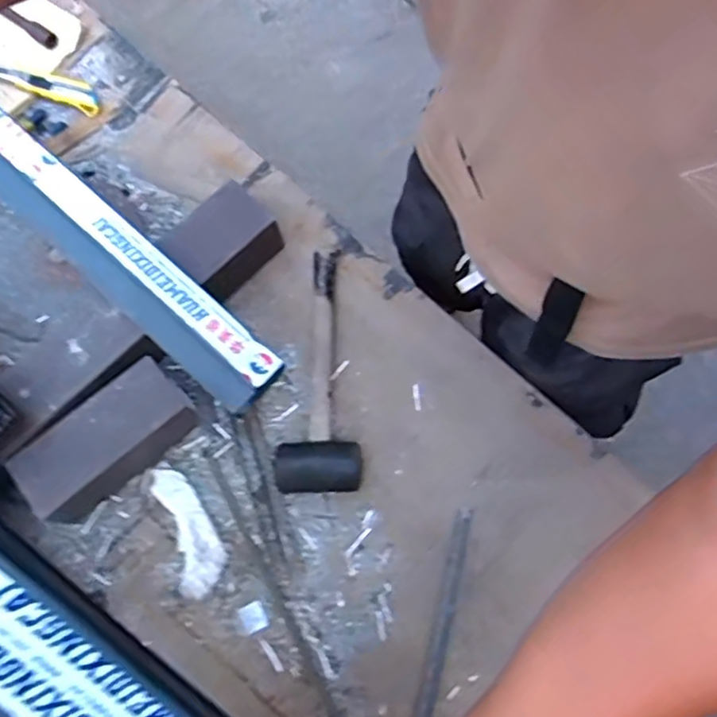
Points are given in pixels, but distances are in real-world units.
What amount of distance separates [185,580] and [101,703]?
0.368 m

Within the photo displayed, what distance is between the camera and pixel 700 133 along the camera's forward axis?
0.257m

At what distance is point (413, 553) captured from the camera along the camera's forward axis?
28.80 inches

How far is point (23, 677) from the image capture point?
0.346 m

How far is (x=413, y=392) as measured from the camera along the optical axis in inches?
30.67

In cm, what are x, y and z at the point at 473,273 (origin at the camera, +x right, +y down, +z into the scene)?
(12.9, -9.5, 71.1)

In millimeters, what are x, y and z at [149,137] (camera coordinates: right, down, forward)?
(-291, -307, 877)

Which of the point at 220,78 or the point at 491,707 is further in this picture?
the point at 220,78

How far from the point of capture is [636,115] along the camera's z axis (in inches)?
11.29

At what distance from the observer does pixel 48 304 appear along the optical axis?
836 millimetres

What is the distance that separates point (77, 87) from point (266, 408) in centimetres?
53.2

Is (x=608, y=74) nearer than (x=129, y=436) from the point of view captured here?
Yes

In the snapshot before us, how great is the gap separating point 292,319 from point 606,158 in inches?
20.55

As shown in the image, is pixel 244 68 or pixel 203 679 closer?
pixel 203 679

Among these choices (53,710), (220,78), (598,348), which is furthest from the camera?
(220,78)

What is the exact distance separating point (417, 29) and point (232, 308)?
130.6cm

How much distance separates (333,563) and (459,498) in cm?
16.5

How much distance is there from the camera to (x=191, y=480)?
0.770m

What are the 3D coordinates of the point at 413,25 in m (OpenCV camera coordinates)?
(0.154, -0.930, 1.762)

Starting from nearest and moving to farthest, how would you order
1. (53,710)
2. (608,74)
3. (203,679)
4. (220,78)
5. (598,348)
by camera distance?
1. (608,74)
2. (53,710)
3. (598,348)
4. (203,679)
5. (220,78)

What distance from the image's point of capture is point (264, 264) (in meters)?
0.828

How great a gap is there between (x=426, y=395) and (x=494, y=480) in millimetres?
129

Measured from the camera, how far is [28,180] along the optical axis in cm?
72.8
